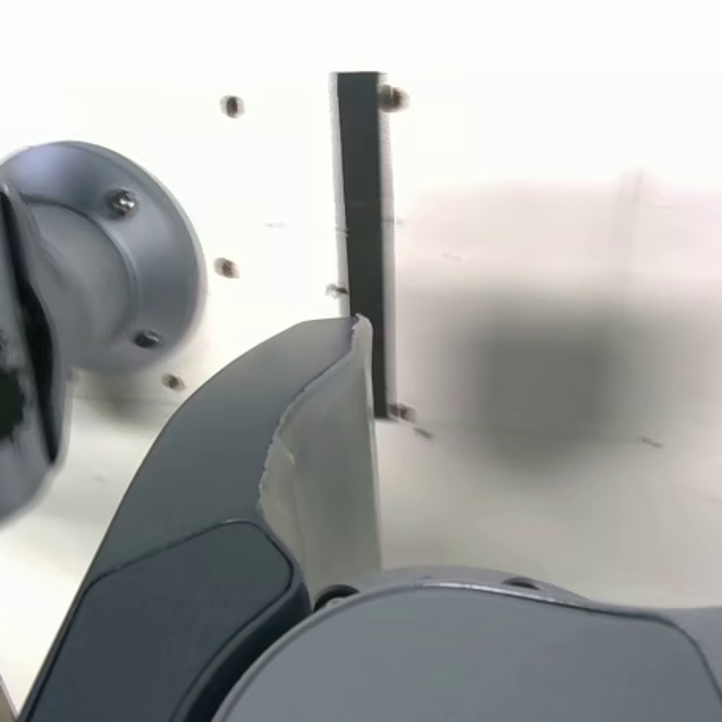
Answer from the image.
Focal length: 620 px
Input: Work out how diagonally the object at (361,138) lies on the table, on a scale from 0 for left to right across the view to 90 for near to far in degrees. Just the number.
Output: 87
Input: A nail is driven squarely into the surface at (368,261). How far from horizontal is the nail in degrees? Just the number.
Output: 89
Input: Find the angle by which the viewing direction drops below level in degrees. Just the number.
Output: 62
